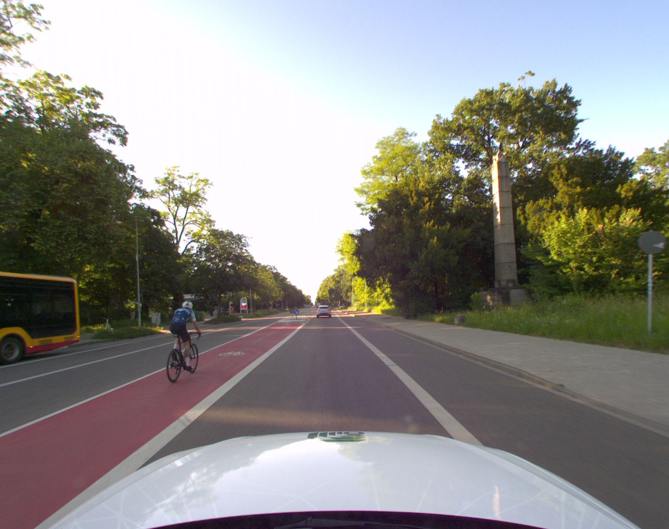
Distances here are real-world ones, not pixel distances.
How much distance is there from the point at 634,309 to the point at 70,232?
82.6 ft

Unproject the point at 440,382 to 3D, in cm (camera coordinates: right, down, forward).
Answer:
(203, 222, 642)

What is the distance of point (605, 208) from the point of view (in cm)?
2242

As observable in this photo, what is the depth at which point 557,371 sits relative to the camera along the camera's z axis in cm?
678

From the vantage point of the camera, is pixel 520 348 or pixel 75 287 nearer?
pixel 520 348

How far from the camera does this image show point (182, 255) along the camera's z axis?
48321 mm

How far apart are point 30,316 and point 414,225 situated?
2294cm

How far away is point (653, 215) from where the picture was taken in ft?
75.4

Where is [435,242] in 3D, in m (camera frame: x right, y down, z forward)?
(6.69, -1.35, 23.21)

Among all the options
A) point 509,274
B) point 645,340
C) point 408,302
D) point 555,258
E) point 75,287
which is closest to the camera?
point 645,340

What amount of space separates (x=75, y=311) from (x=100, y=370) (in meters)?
8.05

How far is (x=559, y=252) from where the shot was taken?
2064cm

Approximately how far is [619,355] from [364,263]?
1923cm

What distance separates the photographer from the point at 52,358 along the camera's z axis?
1269cm

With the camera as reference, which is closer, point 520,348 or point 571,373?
point 571,373

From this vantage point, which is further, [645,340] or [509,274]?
[509,274]

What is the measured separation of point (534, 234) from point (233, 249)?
99.3ft

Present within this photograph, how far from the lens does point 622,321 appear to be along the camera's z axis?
10.5m

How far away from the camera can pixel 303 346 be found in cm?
1238

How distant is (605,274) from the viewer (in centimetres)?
2053

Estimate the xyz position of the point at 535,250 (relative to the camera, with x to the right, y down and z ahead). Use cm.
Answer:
(1328, -81, 2312)

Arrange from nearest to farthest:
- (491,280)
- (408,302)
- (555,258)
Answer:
(555,258), (408,302), (491,280)

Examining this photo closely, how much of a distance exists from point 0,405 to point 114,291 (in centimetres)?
3760
